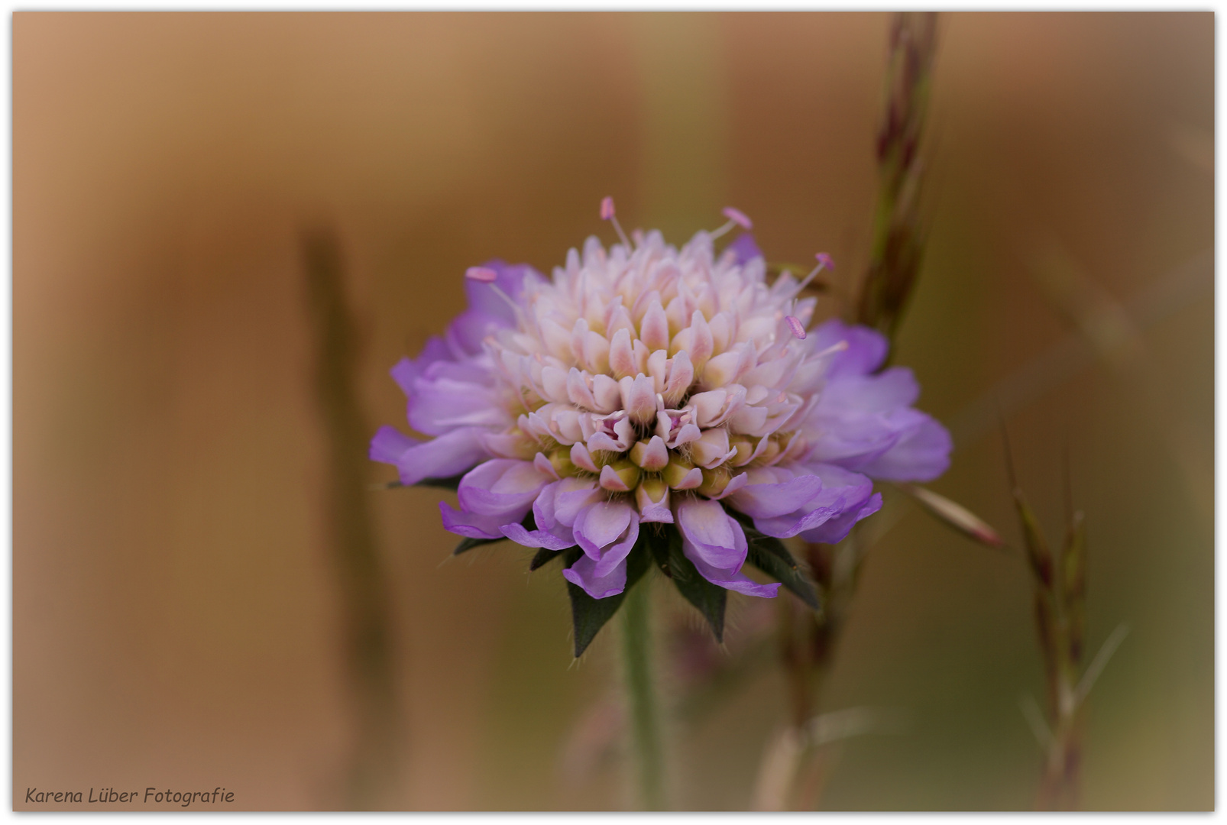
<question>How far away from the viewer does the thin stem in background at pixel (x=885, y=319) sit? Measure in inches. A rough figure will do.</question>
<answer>Depth: 3 in.</answer>
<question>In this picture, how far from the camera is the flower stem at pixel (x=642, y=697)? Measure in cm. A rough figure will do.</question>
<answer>Roughly 7 cm from the viewpoint.</answer>
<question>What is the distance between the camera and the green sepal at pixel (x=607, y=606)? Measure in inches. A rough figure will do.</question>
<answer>Approximately 2 in.</answer>
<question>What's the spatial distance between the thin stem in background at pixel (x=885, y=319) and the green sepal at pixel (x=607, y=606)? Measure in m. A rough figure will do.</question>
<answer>About 0.03 m.</answer>
